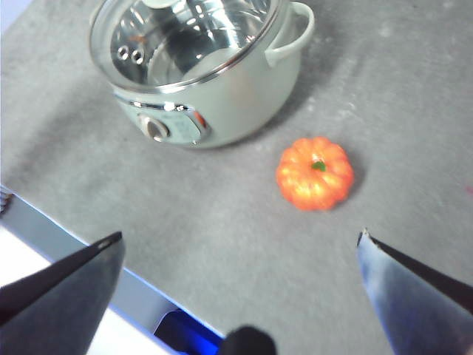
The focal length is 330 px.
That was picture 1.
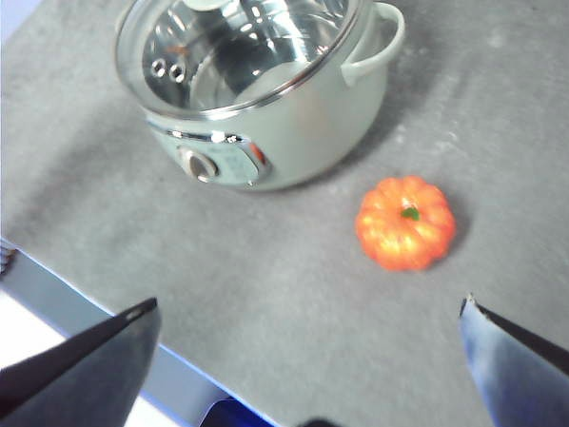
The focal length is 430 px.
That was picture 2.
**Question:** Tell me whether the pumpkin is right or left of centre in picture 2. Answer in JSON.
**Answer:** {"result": "right"}

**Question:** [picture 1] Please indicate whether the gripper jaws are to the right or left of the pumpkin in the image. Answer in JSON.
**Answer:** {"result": "left"}

